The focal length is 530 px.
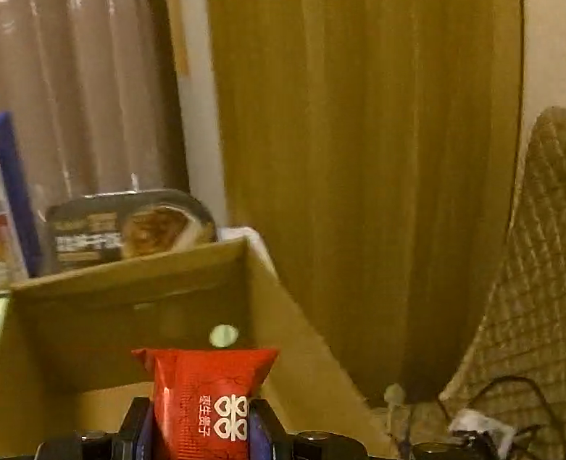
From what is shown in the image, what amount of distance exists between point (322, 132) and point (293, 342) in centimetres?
42.0

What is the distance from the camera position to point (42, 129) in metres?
1.33

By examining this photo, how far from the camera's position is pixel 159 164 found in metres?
1.43

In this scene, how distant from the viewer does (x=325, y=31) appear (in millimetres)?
673

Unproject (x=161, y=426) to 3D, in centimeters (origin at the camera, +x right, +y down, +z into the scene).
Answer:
(-2.8, 4.6, 11.8)

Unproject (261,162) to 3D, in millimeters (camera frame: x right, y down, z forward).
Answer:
(-28, -91, 724)

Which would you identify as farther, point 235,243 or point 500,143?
point 500,143

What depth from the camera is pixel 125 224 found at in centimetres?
56.8

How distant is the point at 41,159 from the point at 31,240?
0.83m

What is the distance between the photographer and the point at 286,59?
26.61 inches

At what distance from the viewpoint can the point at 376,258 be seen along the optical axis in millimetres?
824

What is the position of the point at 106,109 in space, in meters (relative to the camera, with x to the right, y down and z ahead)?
(-0.457, -0.324, 1.342)

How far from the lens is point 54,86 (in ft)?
4.25

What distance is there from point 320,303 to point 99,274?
0.48 m

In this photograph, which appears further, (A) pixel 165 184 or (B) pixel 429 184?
(A) pixel 165 184

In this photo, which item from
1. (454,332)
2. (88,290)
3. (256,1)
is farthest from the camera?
(454,332)

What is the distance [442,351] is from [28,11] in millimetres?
1255

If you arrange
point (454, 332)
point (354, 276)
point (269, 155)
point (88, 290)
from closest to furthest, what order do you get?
point (88, 290), point (269, 155), point (354, 276), point (454, 332)

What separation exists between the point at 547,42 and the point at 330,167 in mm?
382

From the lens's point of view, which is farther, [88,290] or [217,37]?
[217,37]

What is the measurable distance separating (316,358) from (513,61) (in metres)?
0.64

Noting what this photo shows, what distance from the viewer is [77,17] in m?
1.24

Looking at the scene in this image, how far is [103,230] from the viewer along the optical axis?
569mm
